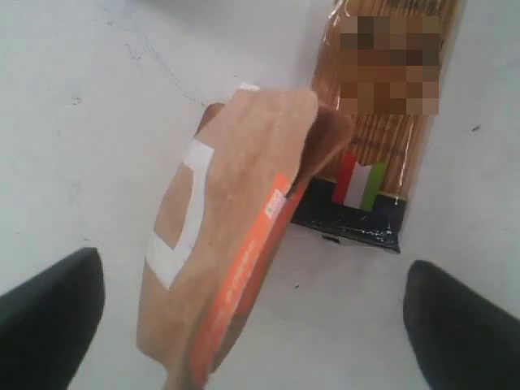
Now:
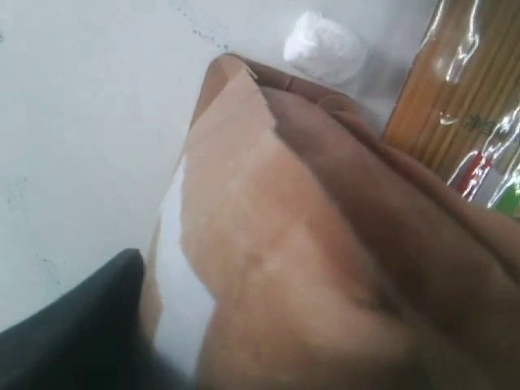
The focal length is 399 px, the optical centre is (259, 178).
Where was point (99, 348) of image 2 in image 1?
on the gripper
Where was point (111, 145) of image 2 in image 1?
[133, 172]
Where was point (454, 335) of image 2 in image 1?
on the gripper
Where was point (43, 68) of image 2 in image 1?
[100, 130]
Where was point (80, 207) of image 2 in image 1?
[111, 212]
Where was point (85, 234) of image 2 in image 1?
[113, 231]
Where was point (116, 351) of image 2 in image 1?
on the gripper
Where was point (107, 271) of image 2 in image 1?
on the gripper
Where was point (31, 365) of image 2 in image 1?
on the gripper
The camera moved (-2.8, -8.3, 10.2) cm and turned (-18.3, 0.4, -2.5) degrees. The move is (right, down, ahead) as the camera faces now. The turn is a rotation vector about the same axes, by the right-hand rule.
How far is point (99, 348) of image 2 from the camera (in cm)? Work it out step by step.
Same point in image 1: it moves with the camera, so can't triangulate
Depth by eye ≈ 7.8 cm
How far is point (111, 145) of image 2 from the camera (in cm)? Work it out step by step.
Same point in image 1: (133, 172)
Lens distortion: small
Corrected for the turn = (133, 172) rotated by (18.3, -0.4, 2.5) degrees = (125, 33)
Parallax in y = 33 - 145 = -112 px
Pixels from centre = 33 - 178 = -145 px
Depth = (focal length × move down - pixels from centre × move ahead) / parallax = (399 × (-8.3) - (-145) × 10.2) / (-112) = (-3311.7 - (-1479)) / (-112) = -1832.7 / (-112) = 16.4 cm
